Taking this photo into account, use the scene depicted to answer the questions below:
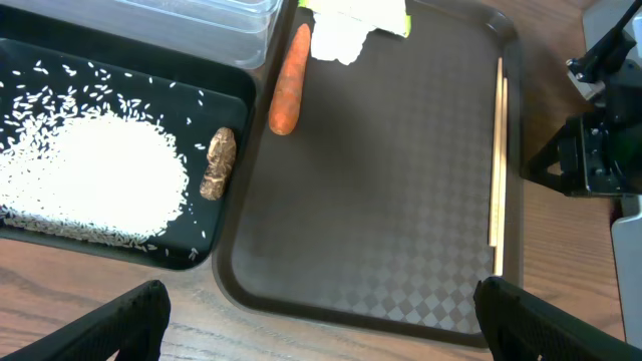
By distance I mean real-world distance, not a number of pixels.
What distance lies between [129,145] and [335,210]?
204mm

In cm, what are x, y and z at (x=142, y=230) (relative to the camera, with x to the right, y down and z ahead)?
(-16.0, 4.4, 28.6)

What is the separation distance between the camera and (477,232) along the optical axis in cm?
34.5

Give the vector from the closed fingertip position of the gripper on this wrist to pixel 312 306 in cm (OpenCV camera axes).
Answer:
(-0.9, 8.1, 20.1)

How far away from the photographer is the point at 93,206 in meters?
0.285

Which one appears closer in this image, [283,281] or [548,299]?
[283,281]

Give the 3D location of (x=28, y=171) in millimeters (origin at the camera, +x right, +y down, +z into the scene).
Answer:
(-259, -8, 282)

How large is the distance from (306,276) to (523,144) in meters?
0.298

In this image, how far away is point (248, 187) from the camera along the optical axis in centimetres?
31.4

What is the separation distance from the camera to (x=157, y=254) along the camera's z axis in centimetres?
28.4

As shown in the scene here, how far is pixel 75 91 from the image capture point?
0.308 meters

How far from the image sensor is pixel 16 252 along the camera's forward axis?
26.6cm

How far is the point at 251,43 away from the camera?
31.1 cm

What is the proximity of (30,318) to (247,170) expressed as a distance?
0.679 ft

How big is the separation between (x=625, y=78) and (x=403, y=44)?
213mm

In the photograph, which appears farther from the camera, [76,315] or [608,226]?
[608,226]

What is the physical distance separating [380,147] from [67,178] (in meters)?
0.298

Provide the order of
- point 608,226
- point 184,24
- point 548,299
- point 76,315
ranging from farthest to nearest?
point 608,226
point 548,299
point 184,24
point 76,315

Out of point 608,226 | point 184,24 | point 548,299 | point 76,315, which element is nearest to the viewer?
point 76,315

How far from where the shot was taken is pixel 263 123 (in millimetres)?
335

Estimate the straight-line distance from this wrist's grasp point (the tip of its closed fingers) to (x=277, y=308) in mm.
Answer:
215

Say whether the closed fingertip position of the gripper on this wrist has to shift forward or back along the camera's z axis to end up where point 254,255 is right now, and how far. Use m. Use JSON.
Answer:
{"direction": "forward", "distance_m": 0.204}

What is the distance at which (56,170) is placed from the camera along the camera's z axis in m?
0.287

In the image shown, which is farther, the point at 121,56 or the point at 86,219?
the point at 121,56

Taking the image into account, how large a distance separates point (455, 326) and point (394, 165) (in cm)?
16.9

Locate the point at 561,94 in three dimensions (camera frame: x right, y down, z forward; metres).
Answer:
(0.309, -0.112, 0.418)

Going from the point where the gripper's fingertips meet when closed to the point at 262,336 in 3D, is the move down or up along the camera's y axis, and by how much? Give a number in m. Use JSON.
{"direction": "down", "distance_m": 0.102}
